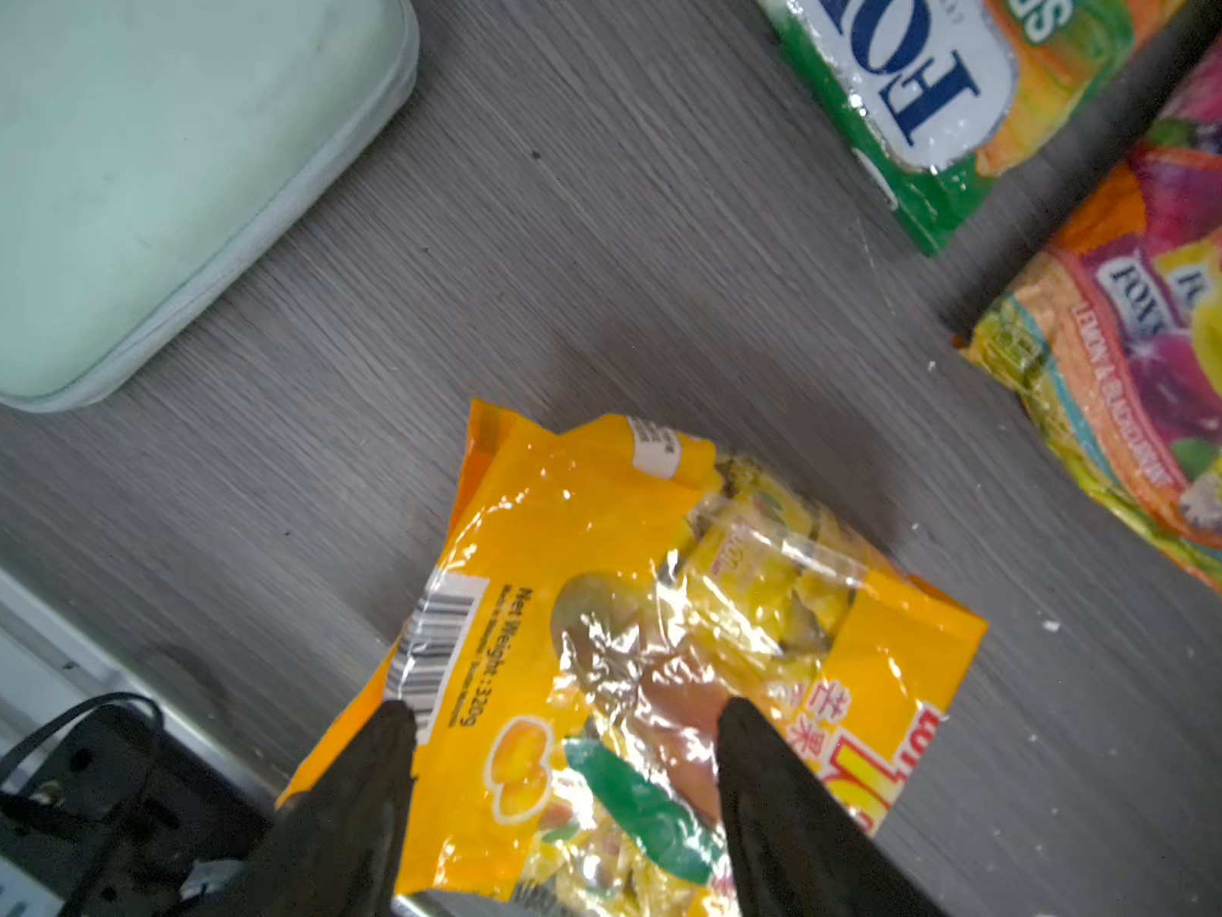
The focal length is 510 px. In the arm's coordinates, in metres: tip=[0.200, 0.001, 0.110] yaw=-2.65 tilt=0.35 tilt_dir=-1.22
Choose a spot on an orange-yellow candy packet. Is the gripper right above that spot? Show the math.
Orange-yellow candy packet: at (602, 540)
Where the gripper would land: (546, 623)
Offset right in the image ≈ 0.015 m
Offset up in the image ≈ 0.022 m
Image right, in the arm's axes = (cos(yaw), sin(yaw)) = (cos(-2.65), sin(-2.65)) = (-0.882, -0.472)
Image up, in the arm's axes = (-sin(yaw), cos(yaw)) = (0.472, -0.882)
Move = offset right × image right + offset up × image up = 0.015 × (-0.882, -0.472) + 0.022 × (0.472, -0.882) = (-0.003, -0.026) m
Target = tip + move = (0.200, 0.001) + (-0.003, -0.026) = (0.197, -0.025) m
Distance to move = √((-0.003)² + (-0.026)²) = 0.026 m
Lined up (within 0.02 m)? 0.026 ≥ 0.02, so no
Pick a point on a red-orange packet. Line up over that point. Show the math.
Red-orange packet: at (1158, 374)
Where the gripper would land: (546, 623)
Offset right in the image ≈ 0.198 m
Offset up in the image ≈ 0.062 m
Image right, in the arm's axes = (cos(yaw), sin(yaw)) = (cos(-2.65), sin(-2.65)) = (-0.882, -0.472)
Image up, in the arm's axes = (-sin(yaw), cos(yaw)) = (0.472, -0.882)
Move = offset right × image right + offset up × image up = 0.198 × (-0.882, -0.472) + 0.062 × (0.472, -0.882) = (-0.145, -0.148) m
Target = tip + move = (0.200, 0.001) + (-0.145, -0.148) = (0.055, -0.147) m
Distance to move = √((-0.145)² + (-0.148)²) = 0.207 m
Lined up to begin with (within 0.02 m)? 0.207 ≥ 0.02, so no
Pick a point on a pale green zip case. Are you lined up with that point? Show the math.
Pale green zip case: at (85, 183)
Where the gripper would land: (546, 623)
Offset right in the image ≈ -0.124 m
Offset up in the image ≈ 0.110 m
Image right, in the arm's axes = (cos(yaw), sin(yaw)) = (cos(-2.65), sin(-2.65)) = (-0.882, -0.472)
Image up, in the arm's axes = (-sin(yaw), cos(yaw)) = (0.472, -0.882)
Move = offset right × image right + offset up × image up = -0.124 × (-0.882, -0.472) + 0.110 × (0.472, -0.882) = (0.161, -0.038) m
Target = tip + move = (0.200, 0.001) + (0.161, -0.038) = (0.361, -0.037) m
Distance to move = √(0.161² + (-0.038)²) = 0.165 m
Lined up (within 0.02 m)? 0.165 ≥ 0.02, so no
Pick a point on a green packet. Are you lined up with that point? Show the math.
Green packet: at (919, 105)
Where the gripper would land: (546, 623)
Offset right in the image ≈ 0.113 m
Offset up in the image ≈ 0.136 m
Image right, in the arm's axes = (cos(yaw), sin(yaw)) = (cos(-2.65), sin(-2.65)) = (-0.882, -0.472)
Image up, in the arm's axes = (-sin(yaw), cos(yaw)) = (0.472, -0.882)
Move = offset right × image right + offset up × image up = 0.113 × (-0.882, -0.472) + 0.136 × (0.472, -0.882) = (-0.035, -0.173) m
Target = tip + move = (0.200, 0.001) + (-0.035, -0.173) = (0.165, -0.172) m
Distance to move = √((-0.035)² + (-0.173)²) = 0.177 m
Lined up (within 0.02 m)? 0.177 ≥ 0.02, so no
